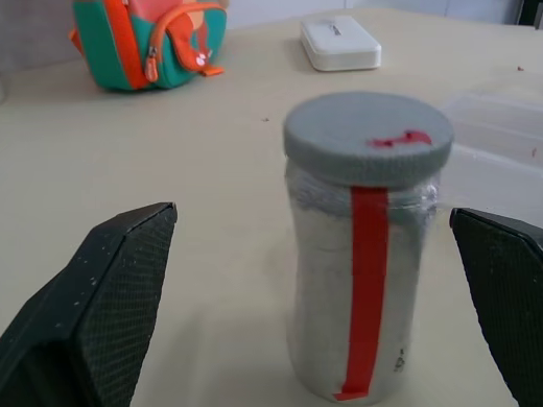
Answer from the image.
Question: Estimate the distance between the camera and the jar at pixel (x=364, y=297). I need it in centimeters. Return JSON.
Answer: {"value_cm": 12.5}

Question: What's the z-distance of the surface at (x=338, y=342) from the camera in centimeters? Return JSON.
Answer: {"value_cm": 13.9}

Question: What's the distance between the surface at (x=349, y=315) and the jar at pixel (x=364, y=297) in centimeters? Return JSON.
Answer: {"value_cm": 0.9}

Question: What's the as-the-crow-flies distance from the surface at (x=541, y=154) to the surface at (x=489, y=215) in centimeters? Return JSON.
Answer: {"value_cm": 26.9}

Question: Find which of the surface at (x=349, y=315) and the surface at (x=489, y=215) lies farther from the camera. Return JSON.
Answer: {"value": "surface at (x=349, y=315)"}

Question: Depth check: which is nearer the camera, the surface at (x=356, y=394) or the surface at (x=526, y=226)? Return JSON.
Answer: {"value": "surface at (x=526, y=226)"}

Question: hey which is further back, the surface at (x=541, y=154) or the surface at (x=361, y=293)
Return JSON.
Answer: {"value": "surface at (x=541, y=154)"}

